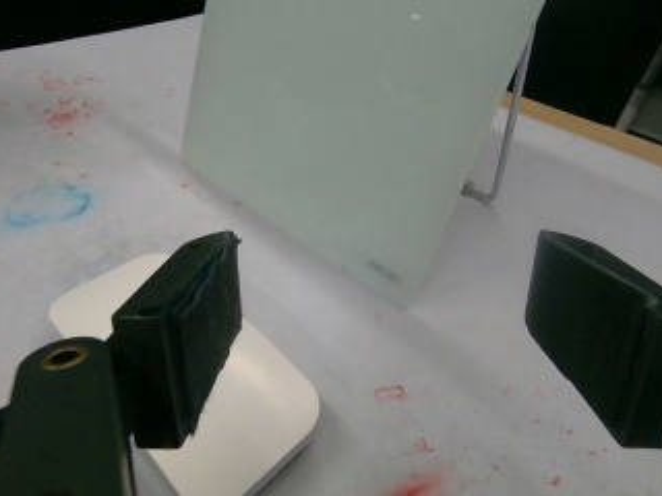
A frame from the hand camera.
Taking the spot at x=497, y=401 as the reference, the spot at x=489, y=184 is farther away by 136 mm.
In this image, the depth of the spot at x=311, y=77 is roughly 257 mm.
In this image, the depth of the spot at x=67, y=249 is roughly 272 mm.
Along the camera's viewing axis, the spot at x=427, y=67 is 213 mm out.
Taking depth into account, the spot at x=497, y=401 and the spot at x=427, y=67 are 163 mm apart.
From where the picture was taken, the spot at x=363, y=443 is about 191 mm away.
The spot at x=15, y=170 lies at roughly 328 mm from the camera.
